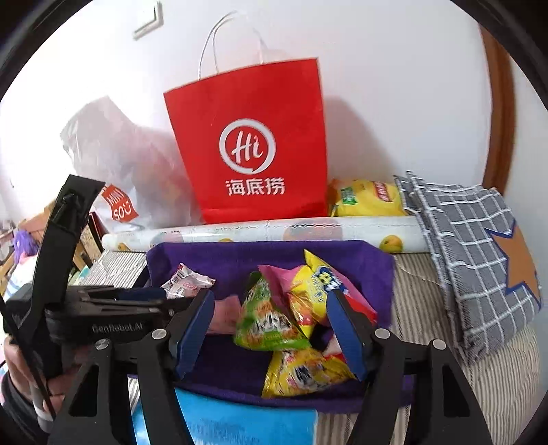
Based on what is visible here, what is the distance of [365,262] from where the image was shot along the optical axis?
0.830ft

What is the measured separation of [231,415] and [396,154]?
0.487 metres

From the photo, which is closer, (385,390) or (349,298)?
(385,390)

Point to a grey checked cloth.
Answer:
(473, 246)

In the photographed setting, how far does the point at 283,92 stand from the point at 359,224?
20.9 centimetres

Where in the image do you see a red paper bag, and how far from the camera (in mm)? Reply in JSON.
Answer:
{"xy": [253, 144], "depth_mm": 275}

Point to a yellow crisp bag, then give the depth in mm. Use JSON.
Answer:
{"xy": [366, 199], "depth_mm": 331}

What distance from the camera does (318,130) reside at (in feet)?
0.795

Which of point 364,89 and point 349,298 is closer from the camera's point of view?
point 349,298

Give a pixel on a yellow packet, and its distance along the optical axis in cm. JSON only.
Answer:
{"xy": [308, 291], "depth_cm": 18.9}

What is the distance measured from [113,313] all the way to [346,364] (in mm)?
172

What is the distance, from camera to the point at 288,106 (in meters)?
0.229

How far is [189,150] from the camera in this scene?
29.6 centimetres

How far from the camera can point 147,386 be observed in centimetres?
4.4

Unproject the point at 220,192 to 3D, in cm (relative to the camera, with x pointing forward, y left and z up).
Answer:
(34.0, 8.4, 7.7)

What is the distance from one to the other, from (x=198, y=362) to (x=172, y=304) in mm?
97

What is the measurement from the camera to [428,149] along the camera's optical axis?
0.329 metres

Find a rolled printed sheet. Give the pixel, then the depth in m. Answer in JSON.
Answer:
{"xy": [274, 233], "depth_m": 0.300}

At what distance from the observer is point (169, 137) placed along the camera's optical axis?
399 mm

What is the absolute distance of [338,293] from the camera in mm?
104

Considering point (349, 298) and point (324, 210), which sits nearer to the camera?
point (349, 298)

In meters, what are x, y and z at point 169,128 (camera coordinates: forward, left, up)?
(0.389, 0.229, 0.248)

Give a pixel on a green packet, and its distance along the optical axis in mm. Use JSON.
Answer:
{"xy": [267, 322], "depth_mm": 180}
